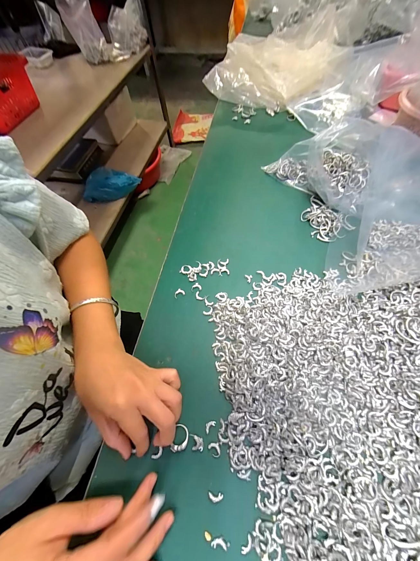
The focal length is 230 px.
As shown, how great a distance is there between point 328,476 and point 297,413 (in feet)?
0.191

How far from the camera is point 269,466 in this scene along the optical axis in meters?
0.229

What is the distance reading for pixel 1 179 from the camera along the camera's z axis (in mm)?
202

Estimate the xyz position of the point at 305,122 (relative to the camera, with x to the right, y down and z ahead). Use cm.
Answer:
(22.5, -36.9, 53.3)

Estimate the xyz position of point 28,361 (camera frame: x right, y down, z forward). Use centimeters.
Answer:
(-14.7, 6.6, 18.4)

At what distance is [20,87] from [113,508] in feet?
4.656

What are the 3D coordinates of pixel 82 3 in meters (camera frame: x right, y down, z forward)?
(-0.626, -1.361, 1.121)

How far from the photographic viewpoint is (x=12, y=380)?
0.175 metres

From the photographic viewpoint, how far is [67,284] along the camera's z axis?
29.2 cm

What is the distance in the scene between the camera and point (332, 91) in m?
0.510

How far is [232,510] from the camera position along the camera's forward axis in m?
0.219

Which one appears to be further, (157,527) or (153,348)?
(153,348)

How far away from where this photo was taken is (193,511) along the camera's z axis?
0.221 metres

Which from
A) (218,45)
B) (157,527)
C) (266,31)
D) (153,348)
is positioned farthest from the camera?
(218,45)

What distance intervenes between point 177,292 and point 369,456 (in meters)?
0.287

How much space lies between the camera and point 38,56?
1210 millimetres

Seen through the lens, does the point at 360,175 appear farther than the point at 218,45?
No

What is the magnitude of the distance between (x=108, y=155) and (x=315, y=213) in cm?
148.8

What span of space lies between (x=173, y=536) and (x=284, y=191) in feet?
1.645

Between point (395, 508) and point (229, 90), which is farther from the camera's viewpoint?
point (229, 90)

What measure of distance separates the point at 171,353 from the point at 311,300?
8.00 inches

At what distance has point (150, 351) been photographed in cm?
29.6

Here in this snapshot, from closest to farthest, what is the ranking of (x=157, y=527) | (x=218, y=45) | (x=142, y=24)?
1. (x=157, y=527)
2. (x=142, y=24)
3. (x=218, y=45)
